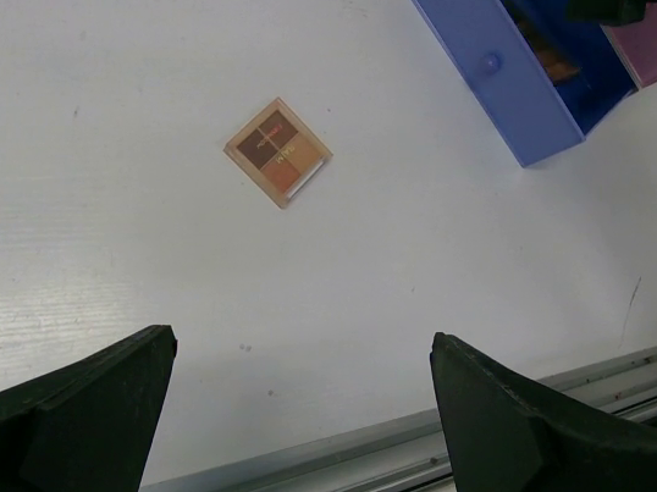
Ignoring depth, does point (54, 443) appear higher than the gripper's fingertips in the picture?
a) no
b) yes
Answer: a
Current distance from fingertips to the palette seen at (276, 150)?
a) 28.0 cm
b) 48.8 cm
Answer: a
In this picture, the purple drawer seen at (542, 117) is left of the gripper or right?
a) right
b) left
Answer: a
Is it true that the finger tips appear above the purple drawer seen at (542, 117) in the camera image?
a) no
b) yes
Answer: a
